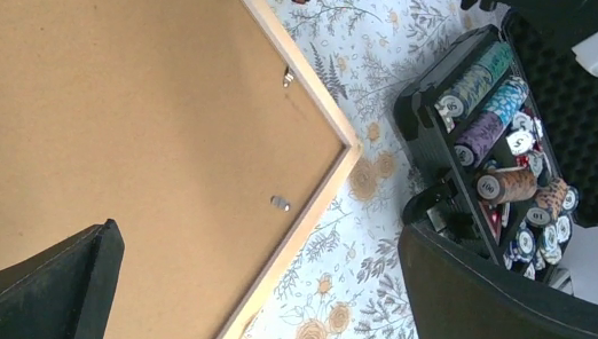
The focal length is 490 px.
Q1. Depth-wise, the point at (470,85) or the point at (8,227): which comes first?
A1. The point at (8,227)

Q2. please estimate depth for the point at (558,238)
A2. ~69.5 cm

Q3. What's the as-the-crow-flies distance from the point at (558,238) to the point at (76,176)?
A3. ~63.3 cm

Q4. How far back from the lens is the point at (268,306)?
A4. ~42.5 cm

